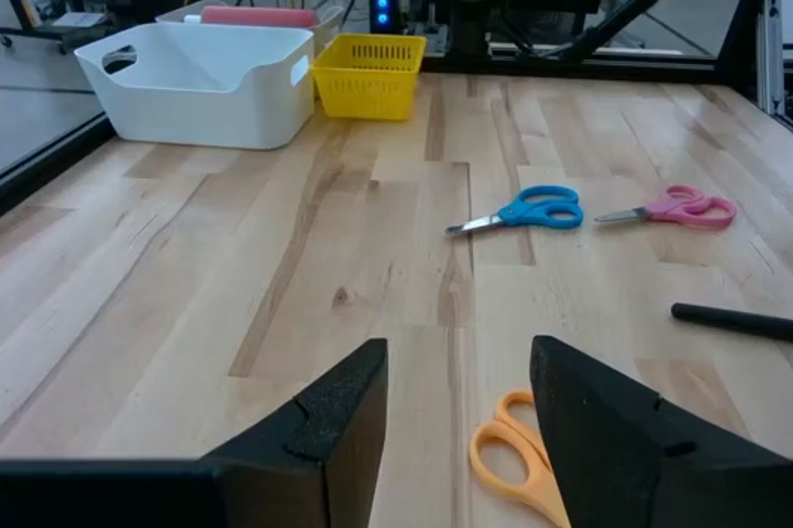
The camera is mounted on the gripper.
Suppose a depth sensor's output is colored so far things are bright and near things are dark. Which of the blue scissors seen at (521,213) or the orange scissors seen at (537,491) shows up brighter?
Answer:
The blue scissors.
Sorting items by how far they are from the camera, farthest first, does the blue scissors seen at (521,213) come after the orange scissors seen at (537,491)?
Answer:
No.
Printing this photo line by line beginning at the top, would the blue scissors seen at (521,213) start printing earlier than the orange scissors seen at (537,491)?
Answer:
Yes.
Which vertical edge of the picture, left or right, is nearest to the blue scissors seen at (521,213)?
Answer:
Right.
